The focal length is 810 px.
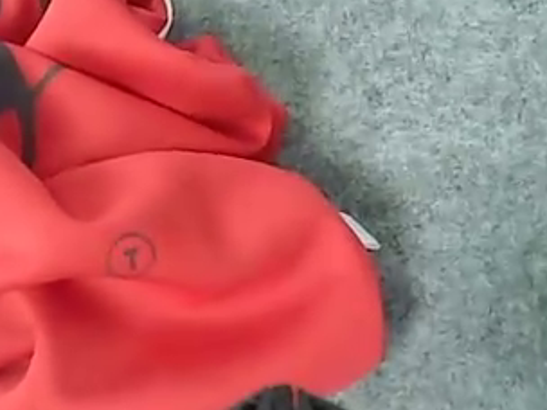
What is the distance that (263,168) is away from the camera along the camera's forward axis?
0.733ft

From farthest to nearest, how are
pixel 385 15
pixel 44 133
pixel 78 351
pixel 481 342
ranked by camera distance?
pixel 385 15, pixel 481 342, pixel 44 133, pixel 78 351

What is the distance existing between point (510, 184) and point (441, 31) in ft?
0.19

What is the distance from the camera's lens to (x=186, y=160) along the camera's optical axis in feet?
0.69

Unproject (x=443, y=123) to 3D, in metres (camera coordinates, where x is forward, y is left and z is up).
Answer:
(0.260, -0.055, 0.026)

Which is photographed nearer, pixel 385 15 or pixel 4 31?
pixel 4 31

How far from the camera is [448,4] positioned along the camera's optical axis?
0.27 m

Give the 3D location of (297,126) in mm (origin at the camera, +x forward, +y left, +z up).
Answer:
(272, -8, 26)

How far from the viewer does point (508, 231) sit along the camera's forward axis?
9.61 inches

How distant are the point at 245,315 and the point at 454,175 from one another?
8.7cm

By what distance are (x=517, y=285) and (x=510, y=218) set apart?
2.1 centimetres

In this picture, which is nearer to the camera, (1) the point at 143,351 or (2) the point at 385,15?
(1) the point at 143,351

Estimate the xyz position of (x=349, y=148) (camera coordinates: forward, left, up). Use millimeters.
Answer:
(265, -25, 18)

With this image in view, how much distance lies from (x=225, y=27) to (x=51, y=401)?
0.15 meters

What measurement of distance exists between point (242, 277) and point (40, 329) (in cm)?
4.8

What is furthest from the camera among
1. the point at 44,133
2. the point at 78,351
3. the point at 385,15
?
the point at 385,15

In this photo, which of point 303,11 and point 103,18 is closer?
point 103,18

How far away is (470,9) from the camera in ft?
0.88

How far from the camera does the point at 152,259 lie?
0.603ft

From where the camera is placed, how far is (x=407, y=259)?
250mm

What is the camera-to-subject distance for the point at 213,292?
0.20m

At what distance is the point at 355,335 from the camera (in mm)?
215

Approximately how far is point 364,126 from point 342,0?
0.152 ft
